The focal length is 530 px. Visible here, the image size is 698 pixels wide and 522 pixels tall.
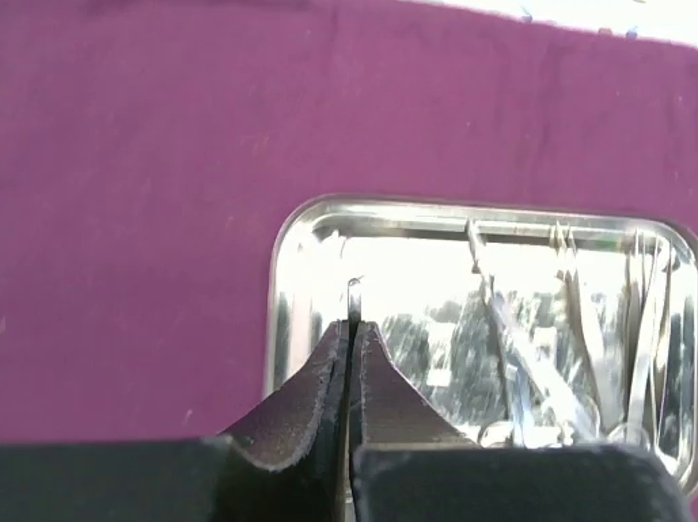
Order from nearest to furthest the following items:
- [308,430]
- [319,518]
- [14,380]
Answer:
[319,518], [308,430], [14,380]

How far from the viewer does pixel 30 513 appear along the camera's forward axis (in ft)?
0.107

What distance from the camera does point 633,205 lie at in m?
0.298

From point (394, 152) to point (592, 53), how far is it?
0.136m

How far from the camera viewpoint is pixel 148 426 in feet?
0.935

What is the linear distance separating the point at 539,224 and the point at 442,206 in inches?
2.26

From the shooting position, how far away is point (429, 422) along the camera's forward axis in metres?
0.081

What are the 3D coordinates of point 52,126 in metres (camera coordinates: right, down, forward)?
(-0.159, -0.072, 0.291)

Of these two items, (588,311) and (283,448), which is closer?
(283,448)

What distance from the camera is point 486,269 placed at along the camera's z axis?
0.293 metres

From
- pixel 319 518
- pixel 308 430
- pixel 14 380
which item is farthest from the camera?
pixel 14 380

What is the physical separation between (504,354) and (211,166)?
7.55 inches

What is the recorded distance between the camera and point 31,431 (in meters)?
0.283

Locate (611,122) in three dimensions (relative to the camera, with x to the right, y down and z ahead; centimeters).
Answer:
(15.6, -8.2, 30.0)

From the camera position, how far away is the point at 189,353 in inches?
11.32

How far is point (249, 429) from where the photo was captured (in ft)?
0.264

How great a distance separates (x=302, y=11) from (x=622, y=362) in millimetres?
271

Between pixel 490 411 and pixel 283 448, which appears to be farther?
pixel 490 411

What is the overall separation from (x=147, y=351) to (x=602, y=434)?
0.251m

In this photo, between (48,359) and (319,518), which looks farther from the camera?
(48,359)

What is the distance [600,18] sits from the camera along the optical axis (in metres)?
0.304

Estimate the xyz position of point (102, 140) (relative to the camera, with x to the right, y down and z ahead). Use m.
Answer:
(-0.132, -0.065, 0.291)

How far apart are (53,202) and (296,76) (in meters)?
0.146
